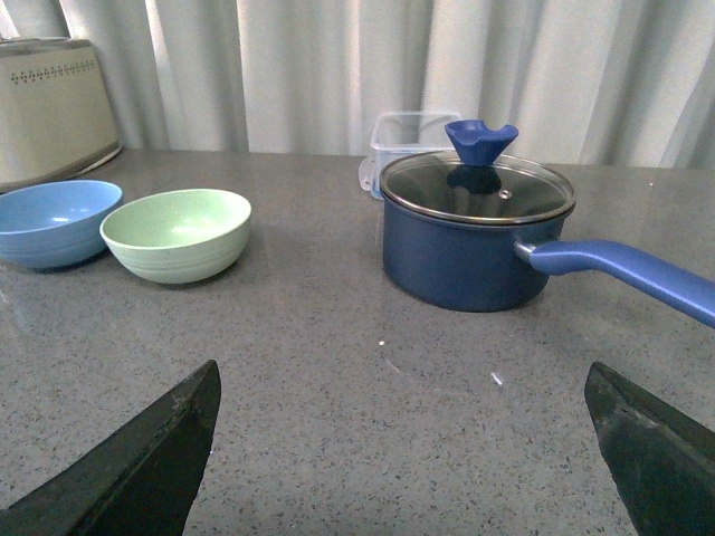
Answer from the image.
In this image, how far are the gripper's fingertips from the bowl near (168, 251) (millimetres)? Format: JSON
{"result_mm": 309}
